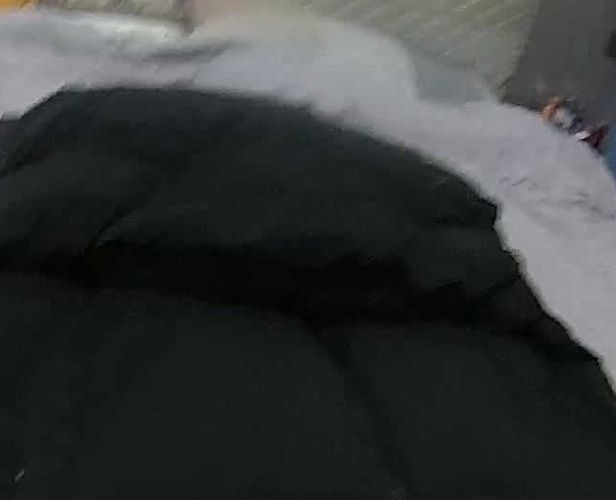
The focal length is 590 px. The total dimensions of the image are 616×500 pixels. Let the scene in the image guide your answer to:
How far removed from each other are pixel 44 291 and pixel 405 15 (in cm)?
120.2

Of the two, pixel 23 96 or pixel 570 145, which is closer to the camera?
pixel 23 96

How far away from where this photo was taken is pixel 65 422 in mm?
292

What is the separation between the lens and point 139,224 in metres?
0.373

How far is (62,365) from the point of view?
0.324 metres

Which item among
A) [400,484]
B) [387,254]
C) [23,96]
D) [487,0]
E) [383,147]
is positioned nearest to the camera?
[400,484]

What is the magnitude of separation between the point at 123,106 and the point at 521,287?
0.380 meters

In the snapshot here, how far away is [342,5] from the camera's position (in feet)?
4.178

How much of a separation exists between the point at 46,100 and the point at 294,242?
0.225 meters

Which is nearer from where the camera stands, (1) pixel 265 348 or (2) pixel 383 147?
(1) pixel 265 348

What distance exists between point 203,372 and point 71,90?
0.828 feet

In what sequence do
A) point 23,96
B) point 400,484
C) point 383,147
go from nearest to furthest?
point 400,484 < point 383,147 < point 23,96

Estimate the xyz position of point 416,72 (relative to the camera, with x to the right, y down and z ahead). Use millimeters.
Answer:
(219, -342, 1089)

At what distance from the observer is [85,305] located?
1.214ft

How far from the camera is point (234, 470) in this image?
0.989 ft

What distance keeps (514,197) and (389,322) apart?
524 mm

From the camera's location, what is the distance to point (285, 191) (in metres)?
0.423

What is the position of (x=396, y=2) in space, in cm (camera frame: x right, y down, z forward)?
(23.2, -58.4, 129.4)

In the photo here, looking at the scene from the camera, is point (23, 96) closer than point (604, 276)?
Yes

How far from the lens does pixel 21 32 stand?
0.682 metres

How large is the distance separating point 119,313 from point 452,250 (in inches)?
11.13

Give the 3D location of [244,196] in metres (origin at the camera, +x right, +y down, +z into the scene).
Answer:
(-0.044, -0.038, 0.411)

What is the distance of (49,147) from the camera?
0.396 metres
